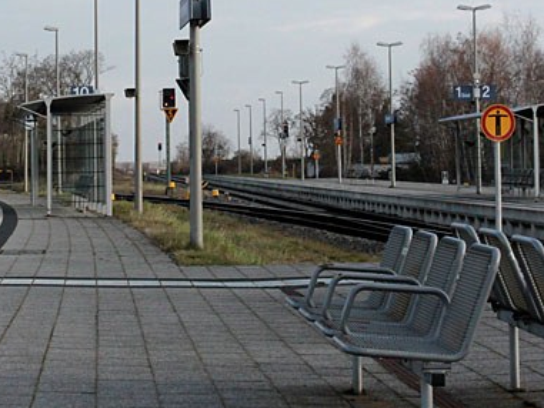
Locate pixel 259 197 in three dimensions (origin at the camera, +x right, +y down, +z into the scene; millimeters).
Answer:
(-674, -338, 57789)

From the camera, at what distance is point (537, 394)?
6.97 meters

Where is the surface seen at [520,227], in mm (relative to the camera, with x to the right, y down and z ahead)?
(6458, 585, 30388)

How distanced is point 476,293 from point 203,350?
3398mm

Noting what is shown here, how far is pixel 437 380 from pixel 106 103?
25259 mm

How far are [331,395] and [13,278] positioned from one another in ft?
26.1

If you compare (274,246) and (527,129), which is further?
(527,129)

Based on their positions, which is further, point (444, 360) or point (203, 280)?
point (203, 280)

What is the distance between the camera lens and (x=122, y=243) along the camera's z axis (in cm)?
2087

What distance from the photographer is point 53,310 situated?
36.0 ft

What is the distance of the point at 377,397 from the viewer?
22.6 ft

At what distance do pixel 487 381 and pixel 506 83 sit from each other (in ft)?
234

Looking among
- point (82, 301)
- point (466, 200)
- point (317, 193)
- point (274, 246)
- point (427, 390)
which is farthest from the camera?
point (317, 193)

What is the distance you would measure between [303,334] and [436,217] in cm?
2821

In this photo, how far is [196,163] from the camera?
18919mm

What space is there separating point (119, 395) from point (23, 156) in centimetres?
5886

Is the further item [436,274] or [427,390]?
[436,274]

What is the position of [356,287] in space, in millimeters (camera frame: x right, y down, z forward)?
(431, 429, 5969)

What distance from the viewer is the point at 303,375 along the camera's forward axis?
7.57 metres

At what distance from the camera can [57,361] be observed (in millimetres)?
7994

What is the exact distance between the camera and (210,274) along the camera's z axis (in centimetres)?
1501

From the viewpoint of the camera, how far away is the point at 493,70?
77695 millimetres

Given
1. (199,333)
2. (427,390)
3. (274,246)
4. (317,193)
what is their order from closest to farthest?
(427,390), (199,333), (274,246), (317,193)
